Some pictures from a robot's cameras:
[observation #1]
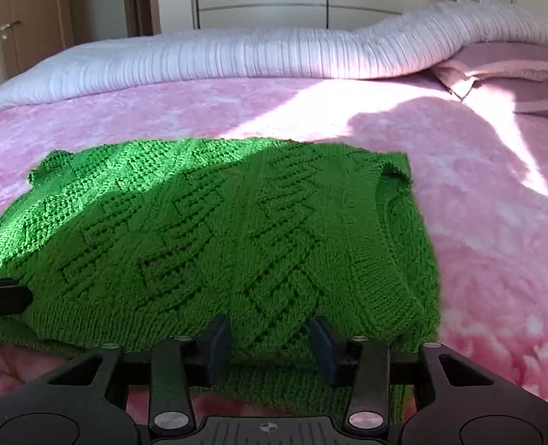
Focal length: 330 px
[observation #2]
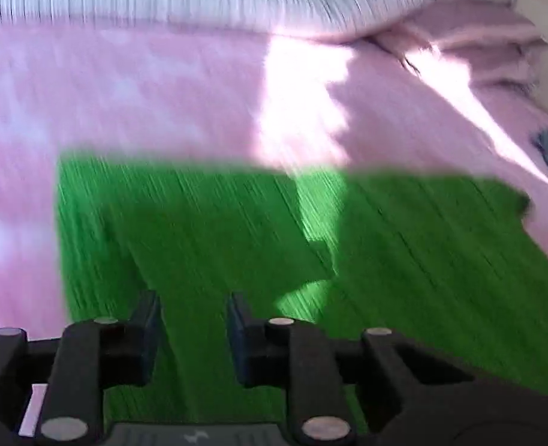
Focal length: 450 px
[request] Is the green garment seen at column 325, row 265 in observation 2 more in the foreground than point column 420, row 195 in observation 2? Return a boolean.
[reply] true
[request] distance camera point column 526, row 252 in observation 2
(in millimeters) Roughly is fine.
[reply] approx. 336 mm
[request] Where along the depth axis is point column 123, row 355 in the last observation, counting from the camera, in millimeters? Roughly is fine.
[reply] approx. 92 mm
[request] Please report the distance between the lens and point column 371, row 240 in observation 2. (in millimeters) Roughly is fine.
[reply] approx. 288 mm
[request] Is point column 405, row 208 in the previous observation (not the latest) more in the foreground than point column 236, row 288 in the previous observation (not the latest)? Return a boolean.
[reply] false
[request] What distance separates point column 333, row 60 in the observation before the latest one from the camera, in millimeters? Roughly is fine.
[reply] approx. 700 mm
